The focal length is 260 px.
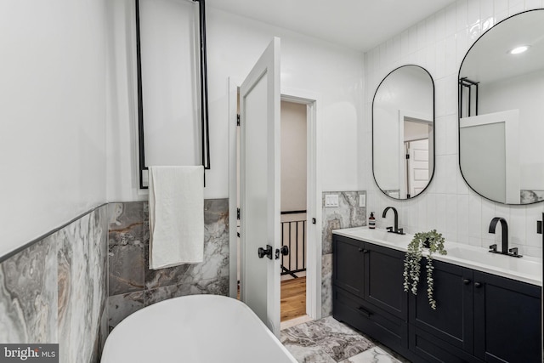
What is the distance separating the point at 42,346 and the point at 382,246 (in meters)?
2.08

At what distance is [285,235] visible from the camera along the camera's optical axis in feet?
12.5

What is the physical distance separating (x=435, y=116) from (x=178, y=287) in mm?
2459

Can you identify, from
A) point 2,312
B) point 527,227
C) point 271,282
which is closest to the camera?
point 2,312

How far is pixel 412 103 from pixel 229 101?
165cm

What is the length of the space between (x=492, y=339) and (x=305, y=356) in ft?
3.99

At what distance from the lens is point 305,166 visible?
3895 millimetres

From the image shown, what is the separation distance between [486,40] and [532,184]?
1051 mm

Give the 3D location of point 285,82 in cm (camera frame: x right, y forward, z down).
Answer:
(12, 240, -90)

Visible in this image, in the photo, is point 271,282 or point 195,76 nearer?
point 271,282

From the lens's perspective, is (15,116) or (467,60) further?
(467,60)

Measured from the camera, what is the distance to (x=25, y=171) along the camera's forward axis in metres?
0.50

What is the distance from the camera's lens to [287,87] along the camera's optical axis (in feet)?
7.88

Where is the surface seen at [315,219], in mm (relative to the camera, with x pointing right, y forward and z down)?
(426, 2553, 372)

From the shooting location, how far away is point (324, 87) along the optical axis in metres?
2.61

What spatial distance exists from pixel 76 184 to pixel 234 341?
1.18 m

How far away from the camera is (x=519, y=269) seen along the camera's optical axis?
65.0 inches

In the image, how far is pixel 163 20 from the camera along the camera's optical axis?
1.90 meters

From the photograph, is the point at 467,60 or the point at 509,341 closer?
the point at 509,341

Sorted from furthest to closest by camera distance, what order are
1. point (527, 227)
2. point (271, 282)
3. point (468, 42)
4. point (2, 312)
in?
point (468, 42) > point (527, 227) > point (271, 282) > point (2, 312)

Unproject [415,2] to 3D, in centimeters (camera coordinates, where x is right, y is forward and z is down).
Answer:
(112, 206, -141)

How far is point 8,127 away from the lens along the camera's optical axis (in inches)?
17.3

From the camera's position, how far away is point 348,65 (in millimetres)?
2758
